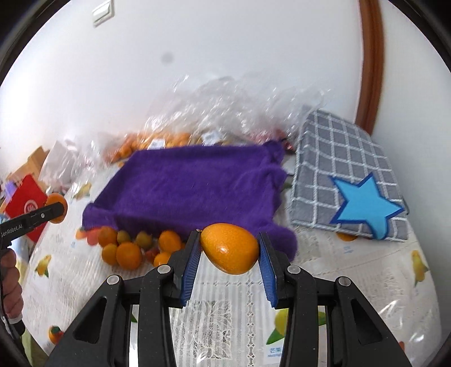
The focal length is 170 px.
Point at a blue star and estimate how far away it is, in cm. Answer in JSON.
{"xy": [364, 205], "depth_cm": 22.6}
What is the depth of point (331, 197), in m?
0.252
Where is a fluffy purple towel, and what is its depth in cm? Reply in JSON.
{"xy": [182, 190], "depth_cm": 32.2}
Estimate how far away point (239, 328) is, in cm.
14.9
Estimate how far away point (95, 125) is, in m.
0.491
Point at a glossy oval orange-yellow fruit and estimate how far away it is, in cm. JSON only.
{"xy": [229, 246], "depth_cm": 9.6}
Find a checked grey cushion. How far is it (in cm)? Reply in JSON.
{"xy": [335, 148], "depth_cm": 31.5}
